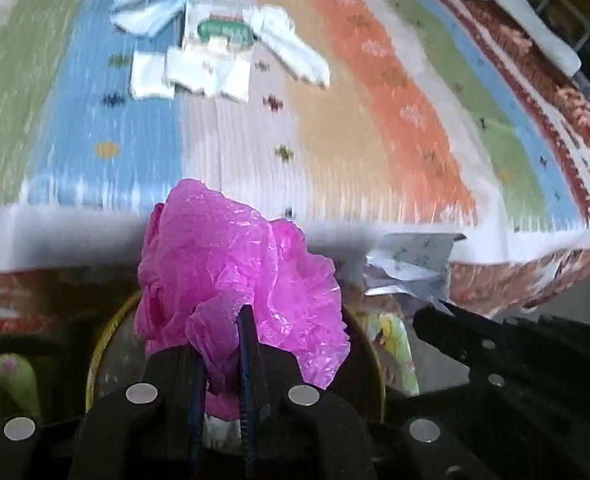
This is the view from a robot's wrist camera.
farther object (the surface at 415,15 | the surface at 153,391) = The surface at 415,15
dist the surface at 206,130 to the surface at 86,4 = 25 cm
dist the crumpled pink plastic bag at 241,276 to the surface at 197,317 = 2 cm
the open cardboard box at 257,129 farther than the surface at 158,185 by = Can't see any open cardboard box
